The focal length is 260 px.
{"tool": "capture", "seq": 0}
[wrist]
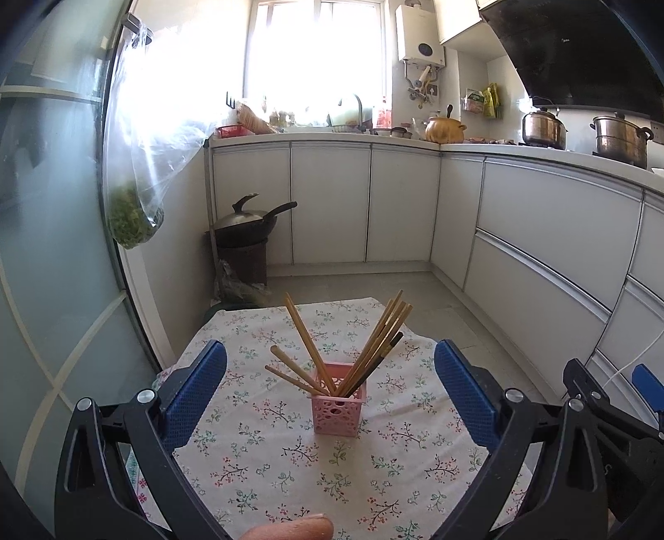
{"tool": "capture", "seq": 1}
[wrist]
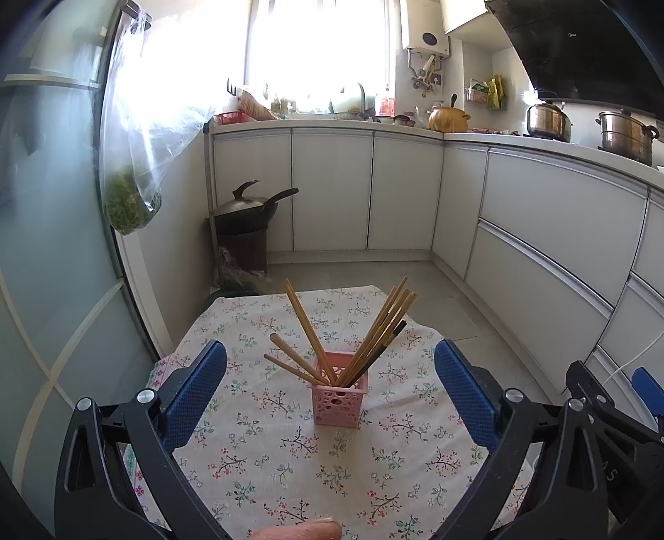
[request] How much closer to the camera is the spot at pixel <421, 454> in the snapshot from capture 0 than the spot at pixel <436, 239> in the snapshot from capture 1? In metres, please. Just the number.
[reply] 1.084
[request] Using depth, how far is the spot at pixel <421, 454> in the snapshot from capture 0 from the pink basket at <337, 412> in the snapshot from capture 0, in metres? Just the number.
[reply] 0.153
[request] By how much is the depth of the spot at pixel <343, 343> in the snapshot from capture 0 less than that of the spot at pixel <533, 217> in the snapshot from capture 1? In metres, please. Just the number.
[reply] 0.105
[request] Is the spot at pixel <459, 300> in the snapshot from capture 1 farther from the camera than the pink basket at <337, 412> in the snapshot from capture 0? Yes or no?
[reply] Yes
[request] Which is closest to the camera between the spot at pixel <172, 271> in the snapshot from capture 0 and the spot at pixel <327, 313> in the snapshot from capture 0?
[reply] spot at pixel <327, 313> in the snapshot from capture 0
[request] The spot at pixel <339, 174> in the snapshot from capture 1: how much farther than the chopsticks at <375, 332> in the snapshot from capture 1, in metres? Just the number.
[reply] 0.861
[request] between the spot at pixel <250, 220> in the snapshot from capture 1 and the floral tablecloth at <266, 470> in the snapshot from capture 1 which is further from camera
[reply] spot at pixel <250, 220> in the snapshot from capture 1
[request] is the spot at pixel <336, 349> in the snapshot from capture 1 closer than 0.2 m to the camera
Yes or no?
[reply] No
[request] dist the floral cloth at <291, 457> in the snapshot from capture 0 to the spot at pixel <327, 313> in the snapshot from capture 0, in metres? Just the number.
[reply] 0.382
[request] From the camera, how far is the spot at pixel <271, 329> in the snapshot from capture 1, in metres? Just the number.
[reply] 0.541
